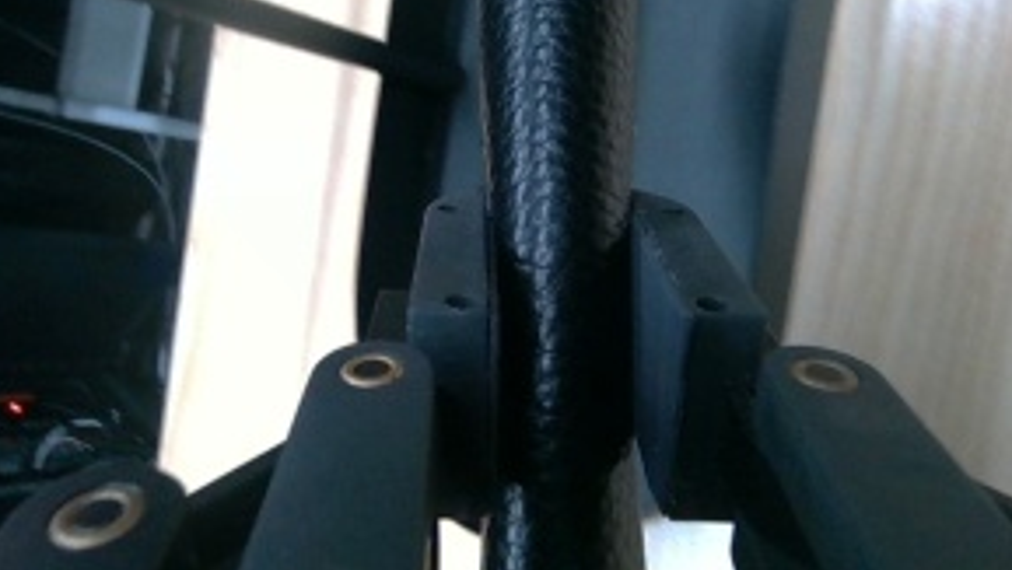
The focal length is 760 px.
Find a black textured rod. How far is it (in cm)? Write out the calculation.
Location: (562, 54)
Opposite edges: (487, 210), (624, 209)
Apparent size = sqrt((624 - 487)**2 + (210 - 209)**2) = 137 px
Physical size ~ 1.7 cm
Depth = focal length * physical size / apparent size = 760 * 1.7 / 137 = 9.4 cm
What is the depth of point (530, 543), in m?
0.090
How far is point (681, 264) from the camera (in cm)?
8.6
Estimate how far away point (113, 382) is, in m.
1.766
